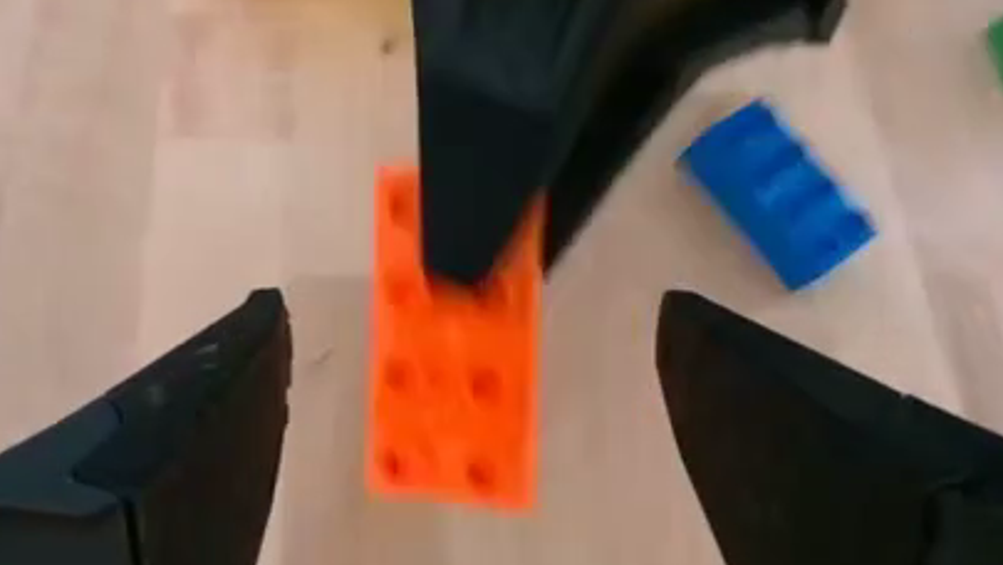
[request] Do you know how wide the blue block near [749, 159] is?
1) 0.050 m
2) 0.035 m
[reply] 2) 0.035 m
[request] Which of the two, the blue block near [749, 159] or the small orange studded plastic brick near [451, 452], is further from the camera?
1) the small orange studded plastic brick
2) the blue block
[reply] 2) the blue block
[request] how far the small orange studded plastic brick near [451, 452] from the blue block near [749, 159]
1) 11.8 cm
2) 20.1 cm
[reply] 2) 20.1 cm
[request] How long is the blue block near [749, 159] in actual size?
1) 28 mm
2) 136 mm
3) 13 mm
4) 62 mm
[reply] 4) 62 mm
